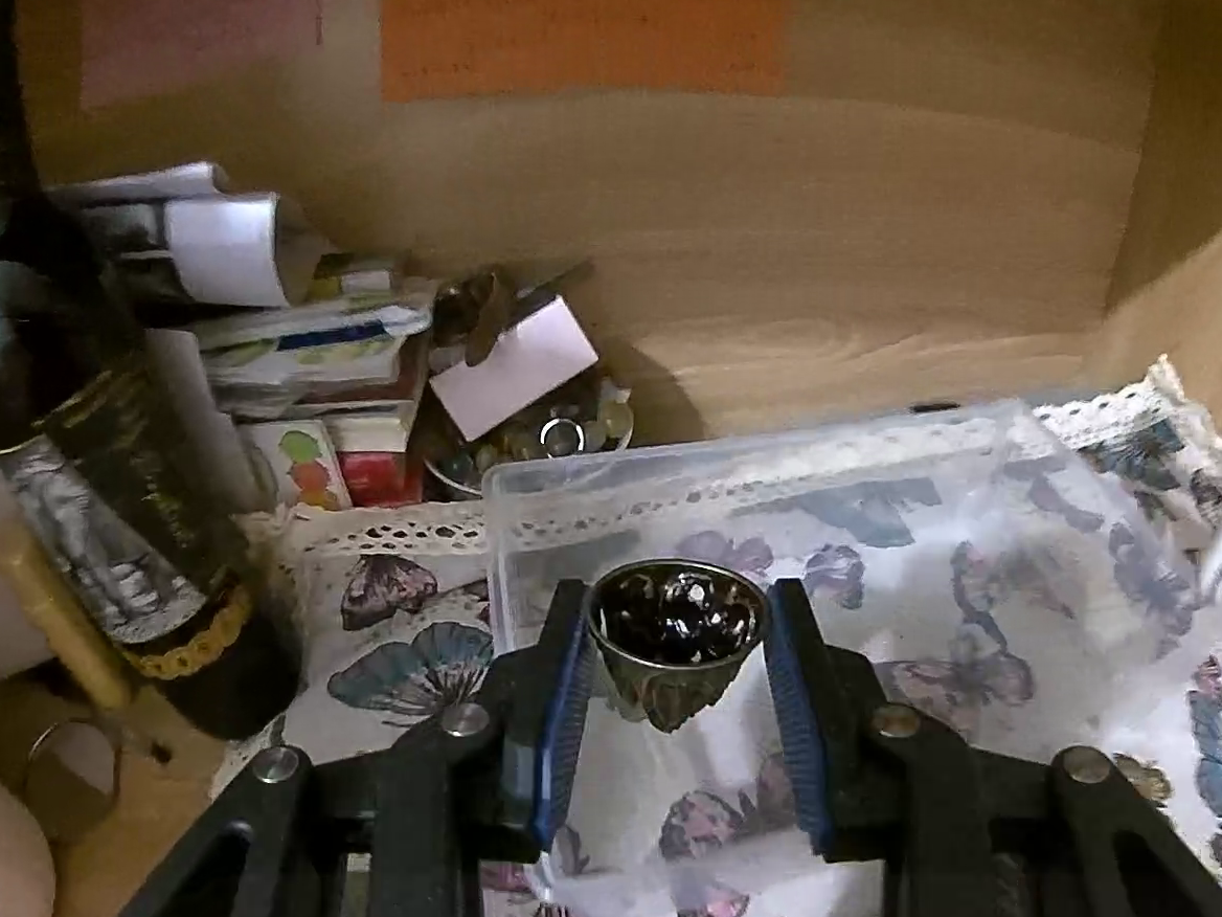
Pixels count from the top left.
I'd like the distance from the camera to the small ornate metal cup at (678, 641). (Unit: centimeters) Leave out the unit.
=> 12.1
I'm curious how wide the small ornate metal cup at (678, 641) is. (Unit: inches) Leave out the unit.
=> 1.3
